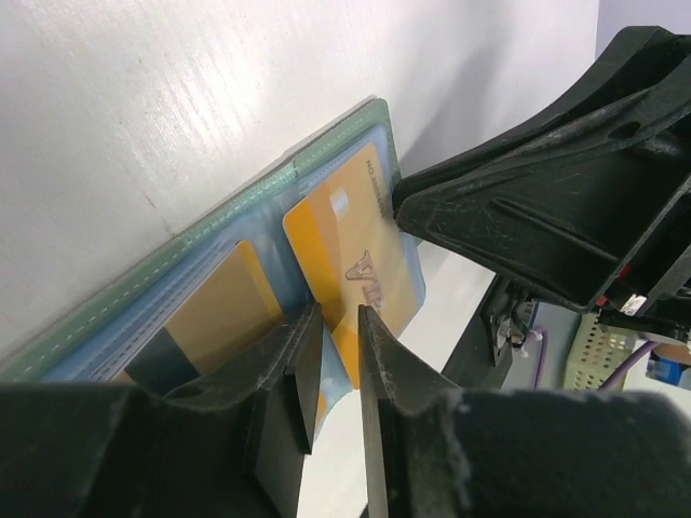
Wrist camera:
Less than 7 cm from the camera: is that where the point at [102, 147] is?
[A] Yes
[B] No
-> B
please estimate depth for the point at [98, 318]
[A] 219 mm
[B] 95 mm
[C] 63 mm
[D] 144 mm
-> B
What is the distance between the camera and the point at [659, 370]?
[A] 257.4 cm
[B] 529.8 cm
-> A
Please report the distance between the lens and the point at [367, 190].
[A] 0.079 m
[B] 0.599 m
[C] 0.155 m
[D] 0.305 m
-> C
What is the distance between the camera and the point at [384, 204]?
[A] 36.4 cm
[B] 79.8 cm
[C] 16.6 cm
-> C
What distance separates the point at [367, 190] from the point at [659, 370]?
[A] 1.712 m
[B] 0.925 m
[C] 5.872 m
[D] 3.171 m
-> D
